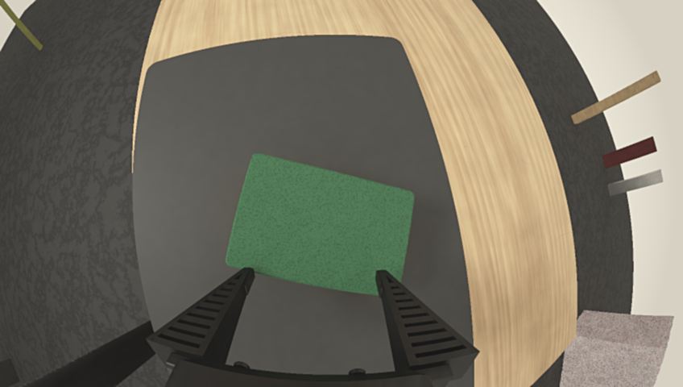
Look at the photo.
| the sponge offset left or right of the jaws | Right 3 millimeters. |
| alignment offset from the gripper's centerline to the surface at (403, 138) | Right 74 millimeters / up 62 millimeters. |
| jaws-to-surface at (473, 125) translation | Right 166 millimeters / up 78 millimeters / forward 135 millimeters. |
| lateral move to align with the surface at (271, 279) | Left 36 millimeters. |
